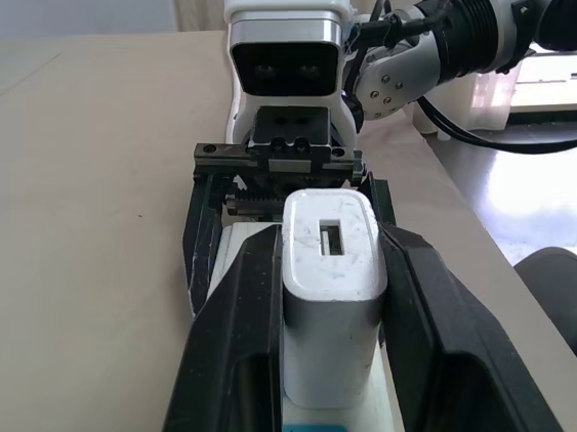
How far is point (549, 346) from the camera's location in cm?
16.1

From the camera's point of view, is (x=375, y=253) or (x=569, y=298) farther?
(x=569, y=298)

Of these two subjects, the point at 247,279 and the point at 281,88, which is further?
the point at 281,88

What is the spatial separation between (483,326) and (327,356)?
0.036 m

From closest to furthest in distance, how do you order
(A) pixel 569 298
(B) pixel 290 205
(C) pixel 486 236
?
(B) pixel 290 205
(C) pixel 486 236
(A) pixel 569 298

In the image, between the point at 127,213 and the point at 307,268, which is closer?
the point at 307,268

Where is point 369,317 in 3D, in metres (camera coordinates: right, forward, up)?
(0.016, 0.083, -0.021)

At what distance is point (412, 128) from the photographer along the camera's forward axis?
12.23 inches

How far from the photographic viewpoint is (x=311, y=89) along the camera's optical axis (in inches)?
6.79

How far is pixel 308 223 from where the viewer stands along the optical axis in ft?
0.317

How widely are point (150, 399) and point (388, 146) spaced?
22.1cm

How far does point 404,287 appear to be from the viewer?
0.243ft

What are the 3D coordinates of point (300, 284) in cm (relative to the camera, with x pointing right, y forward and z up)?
(0.2, 8.1, -1.4)

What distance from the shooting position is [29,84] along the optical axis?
39.6 centimetres

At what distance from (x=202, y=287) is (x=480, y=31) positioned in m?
0.234

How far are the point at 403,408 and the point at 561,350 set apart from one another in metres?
0.123

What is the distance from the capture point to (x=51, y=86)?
1.278 ft

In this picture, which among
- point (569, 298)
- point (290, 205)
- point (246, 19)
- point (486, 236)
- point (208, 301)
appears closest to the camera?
point (208, 301)

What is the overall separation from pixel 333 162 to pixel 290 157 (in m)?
0.019

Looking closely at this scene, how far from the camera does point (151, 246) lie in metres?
0.204

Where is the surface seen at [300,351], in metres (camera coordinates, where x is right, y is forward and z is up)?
(0.003, 0.090, -0.030)

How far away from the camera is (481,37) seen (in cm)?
25.3
